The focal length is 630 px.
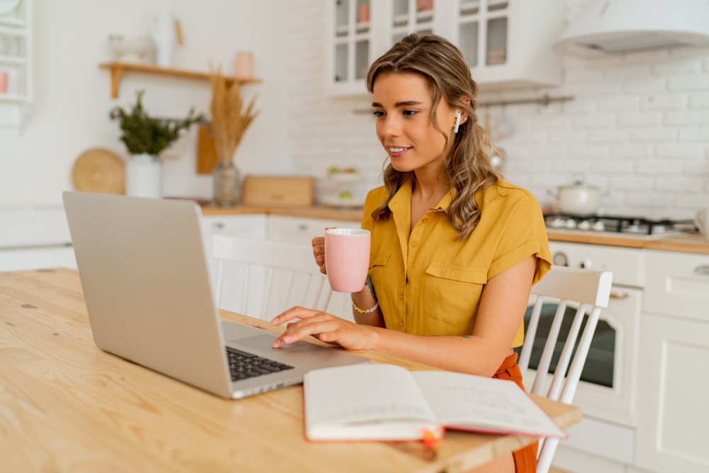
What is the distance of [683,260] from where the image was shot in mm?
2072

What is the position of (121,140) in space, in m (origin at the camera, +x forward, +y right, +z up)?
(3.32, -1.24, 0.51)

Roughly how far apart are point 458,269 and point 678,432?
1361 mm

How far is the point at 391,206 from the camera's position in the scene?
148 centimetres

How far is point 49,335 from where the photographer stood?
43.8 inches

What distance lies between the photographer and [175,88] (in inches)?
150

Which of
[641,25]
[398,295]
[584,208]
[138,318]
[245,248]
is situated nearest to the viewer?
[138,318]

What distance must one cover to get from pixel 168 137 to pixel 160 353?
107 inches

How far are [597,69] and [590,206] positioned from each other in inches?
26.6

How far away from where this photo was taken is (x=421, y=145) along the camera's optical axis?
135 cm

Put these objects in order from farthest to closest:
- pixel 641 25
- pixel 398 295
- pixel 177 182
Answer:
pixel 177 182
pixel 641 25
pixel 398 295

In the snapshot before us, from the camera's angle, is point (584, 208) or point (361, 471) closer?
point (361, 471)

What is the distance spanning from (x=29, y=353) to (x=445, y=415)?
0.70 meters

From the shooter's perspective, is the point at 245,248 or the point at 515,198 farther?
the point at 245,248

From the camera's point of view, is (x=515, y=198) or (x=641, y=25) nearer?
(x=515, y=198)

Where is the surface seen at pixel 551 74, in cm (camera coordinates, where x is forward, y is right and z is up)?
(291, 92, 75)

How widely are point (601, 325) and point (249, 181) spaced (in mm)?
2439

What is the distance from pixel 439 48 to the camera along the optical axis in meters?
1.34

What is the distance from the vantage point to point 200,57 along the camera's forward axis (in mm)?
3912

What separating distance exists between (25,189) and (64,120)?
1.40ft

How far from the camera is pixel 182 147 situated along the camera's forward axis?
12.4 feet

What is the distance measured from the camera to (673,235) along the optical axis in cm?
230

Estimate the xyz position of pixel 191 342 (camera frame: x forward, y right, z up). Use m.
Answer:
(0.79, -0.21, -0.13)
